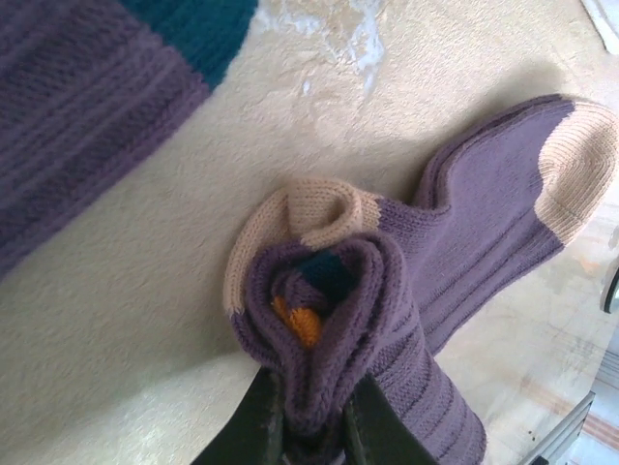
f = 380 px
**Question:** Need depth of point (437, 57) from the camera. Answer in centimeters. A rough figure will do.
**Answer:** 12

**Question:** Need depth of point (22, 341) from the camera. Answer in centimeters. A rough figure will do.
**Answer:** 7

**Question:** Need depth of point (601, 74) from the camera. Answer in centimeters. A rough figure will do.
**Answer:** 21

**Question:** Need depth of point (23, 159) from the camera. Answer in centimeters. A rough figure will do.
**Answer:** 5

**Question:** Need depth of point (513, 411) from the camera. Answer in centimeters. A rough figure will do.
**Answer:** 30

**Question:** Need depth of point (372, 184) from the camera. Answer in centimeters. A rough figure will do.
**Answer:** 12

